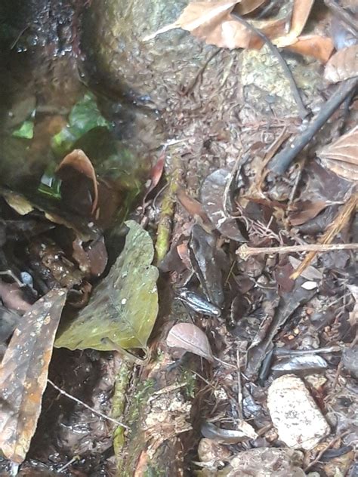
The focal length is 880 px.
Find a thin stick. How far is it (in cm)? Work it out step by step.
Pixel: (281, 62)
Edge pixels: (232, 11), (307, 113)
Apparent size = sqrt((307 - 232)**2 + (113 - 11)**2) = 127 px
Physical size ~ 7.9 cm
Distance from the camera = focal length * physical size / apparent size = 880 * 7.9 / 127 = 54.7 cm
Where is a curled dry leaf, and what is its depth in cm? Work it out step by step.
Pixel: (218, 205)
Edge pixels: (211, 173), (232, 239)
Apparent size = sqrt((232 - 211)**2 + (239 - 173)**2) = 69 px
Physical size ~ 4.4 cm
Distance from the camera = focal length * physical size / apparent size = 880 * 4.4 / 69 = 56.1 cm
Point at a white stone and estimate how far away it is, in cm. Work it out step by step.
Pixel: (295, 413)
Edge pixels: (278, 377), (313, 447)
Apparent size = sqrt((313 - 278)**2 + (447 - 377)**2) = 78 px
Physical size ~ 4.6 cm
Distance from the camera = focal length * physical size / apparent size = 880 * 4.6 / 78 = 51.9 cm
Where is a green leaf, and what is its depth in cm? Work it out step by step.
Pixel: (119, 302)
Edge pixels: (94, 349), (151, 240)
Apparent size = sqrt((151 - 94)**2 + (349 - 240)**2) = 123 px
Physical size ~ 7.7 cm
Distance from the camera = focal length * physical size / apparent size = 880 * 7.7 / 123 = 55.1 cm
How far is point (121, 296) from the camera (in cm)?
55.7
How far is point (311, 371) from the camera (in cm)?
52.7
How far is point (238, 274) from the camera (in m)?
0.56
